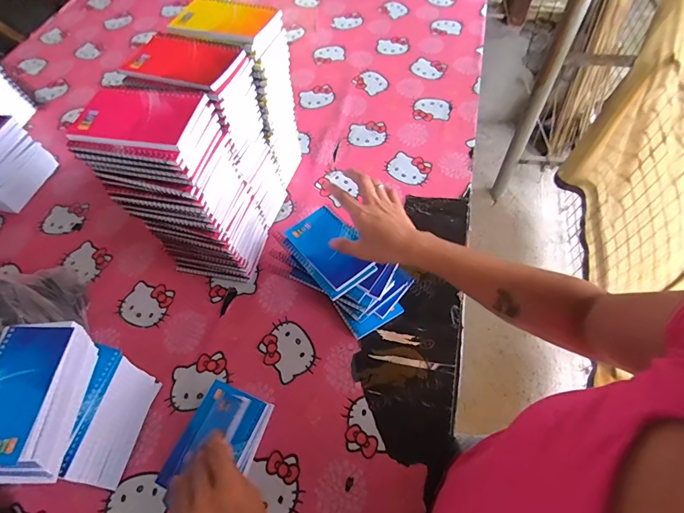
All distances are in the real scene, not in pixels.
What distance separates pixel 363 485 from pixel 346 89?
778mm

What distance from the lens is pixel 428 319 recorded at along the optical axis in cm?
57.2

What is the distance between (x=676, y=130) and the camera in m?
1.197

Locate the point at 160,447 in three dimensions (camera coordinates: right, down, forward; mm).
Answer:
(-241, 254, 507)

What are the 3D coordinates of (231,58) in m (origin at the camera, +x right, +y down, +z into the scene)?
(-0.133, -0.240, 0.462)

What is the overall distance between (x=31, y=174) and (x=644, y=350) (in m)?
0.976

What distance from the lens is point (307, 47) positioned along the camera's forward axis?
0.974 metres

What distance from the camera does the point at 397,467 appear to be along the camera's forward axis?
47.8 centimetres

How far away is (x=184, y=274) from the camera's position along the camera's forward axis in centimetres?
63.9

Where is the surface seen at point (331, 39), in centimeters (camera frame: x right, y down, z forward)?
(-2.8, -56.6, 99.7)

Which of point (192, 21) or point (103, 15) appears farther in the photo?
point (103, 15)

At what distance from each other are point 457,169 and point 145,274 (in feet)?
1.944

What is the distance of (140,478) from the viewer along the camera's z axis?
0.490m

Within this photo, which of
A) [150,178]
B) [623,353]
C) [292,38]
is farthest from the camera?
[292,38]

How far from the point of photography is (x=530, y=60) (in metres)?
1.853

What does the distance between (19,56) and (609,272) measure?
6.592ft

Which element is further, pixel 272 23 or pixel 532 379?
pixel 532 379

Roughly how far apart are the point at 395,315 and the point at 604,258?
1253mm

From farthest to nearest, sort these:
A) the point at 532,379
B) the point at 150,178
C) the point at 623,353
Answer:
the point at 532,379 → the point at 150,178 → the point at 623,353

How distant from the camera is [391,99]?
0.857 metres

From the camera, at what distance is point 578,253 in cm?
164.5

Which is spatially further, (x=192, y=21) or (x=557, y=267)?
(x=557, y=267)

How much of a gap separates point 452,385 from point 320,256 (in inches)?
10.13
